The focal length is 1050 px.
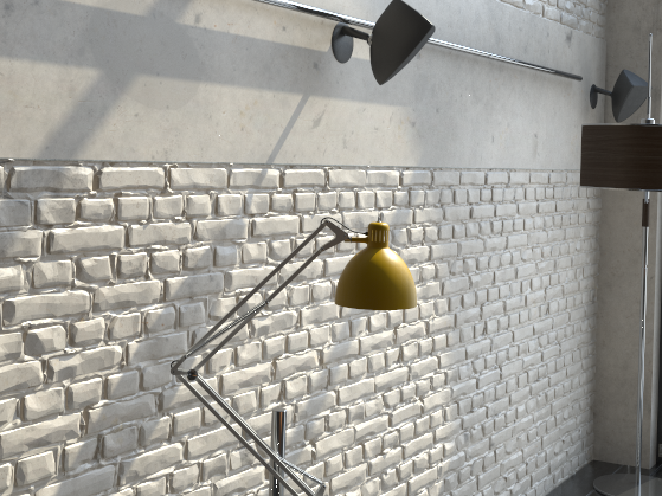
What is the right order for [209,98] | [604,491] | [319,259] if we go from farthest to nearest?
[604,491]
[319,259]
[209,98]

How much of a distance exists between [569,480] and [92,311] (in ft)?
12.9

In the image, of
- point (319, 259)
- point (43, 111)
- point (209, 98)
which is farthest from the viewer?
point (319, 259)

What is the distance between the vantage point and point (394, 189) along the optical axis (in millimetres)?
4033

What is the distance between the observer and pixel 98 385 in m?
2.77

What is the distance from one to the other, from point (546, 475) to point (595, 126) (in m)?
2.19

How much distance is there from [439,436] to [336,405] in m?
0.88

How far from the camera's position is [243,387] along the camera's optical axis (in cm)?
331

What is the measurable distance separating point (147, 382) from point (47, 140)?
2.46 feet

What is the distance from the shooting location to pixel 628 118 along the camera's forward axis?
240 inches

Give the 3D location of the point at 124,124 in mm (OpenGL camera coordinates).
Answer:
(-537, 322, -2754)

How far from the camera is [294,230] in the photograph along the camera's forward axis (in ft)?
11.4

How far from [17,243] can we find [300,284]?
1.21 m

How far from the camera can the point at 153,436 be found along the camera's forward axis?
2962 millimetres

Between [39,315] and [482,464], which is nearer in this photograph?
[39,315]

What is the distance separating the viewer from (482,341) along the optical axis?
15.9 ft

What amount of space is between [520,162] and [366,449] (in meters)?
1.79

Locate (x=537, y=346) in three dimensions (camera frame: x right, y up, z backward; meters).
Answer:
(1.06, -0.50, -5.43)

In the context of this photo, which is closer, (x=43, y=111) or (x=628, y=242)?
(x=43, y=111)

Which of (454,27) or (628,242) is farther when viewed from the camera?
(628,242)

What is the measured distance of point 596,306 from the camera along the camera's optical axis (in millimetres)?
6239

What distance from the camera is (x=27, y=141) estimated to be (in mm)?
2489

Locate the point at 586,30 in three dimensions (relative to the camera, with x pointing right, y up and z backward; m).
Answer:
(1.46, 1.24, -5.82)
